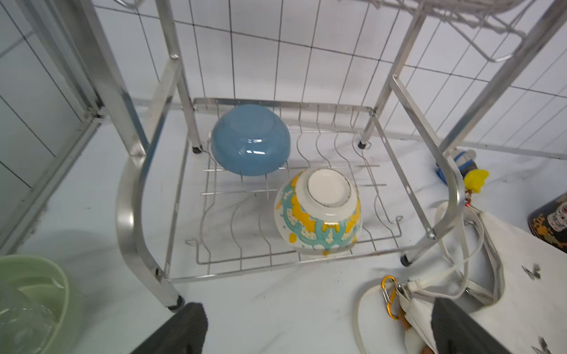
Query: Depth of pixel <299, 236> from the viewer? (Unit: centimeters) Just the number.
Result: 25.7
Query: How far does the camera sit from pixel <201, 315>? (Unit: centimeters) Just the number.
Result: 9.2
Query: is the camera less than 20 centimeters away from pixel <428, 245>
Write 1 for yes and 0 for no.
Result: 0
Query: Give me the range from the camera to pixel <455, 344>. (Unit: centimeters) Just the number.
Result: 7.2
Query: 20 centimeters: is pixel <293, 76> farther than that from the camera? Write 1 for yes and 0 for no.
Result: 1
